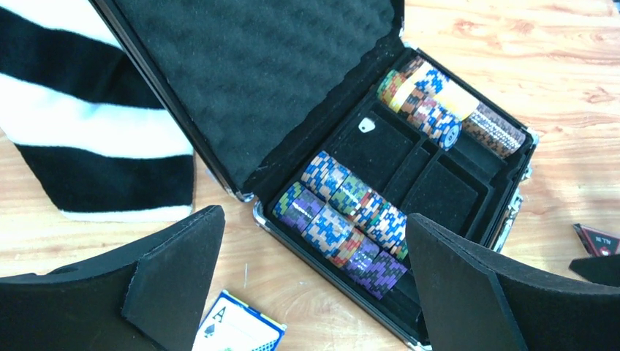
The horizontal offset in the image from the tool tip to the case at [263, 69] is 1.8 inches to the left.
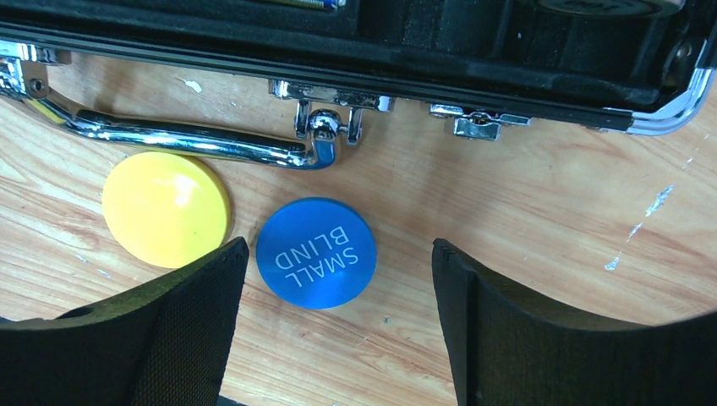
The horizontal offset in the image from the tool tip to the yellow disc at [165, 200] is 2.7 inches to the left.
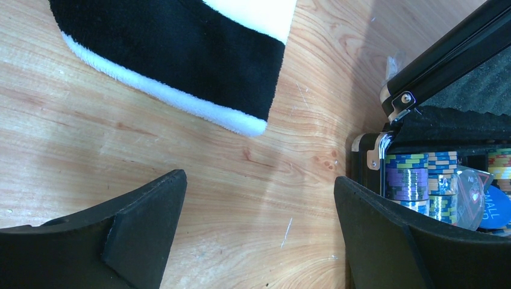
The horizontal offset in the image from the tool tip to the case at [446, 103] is 5.9 inches to the right.
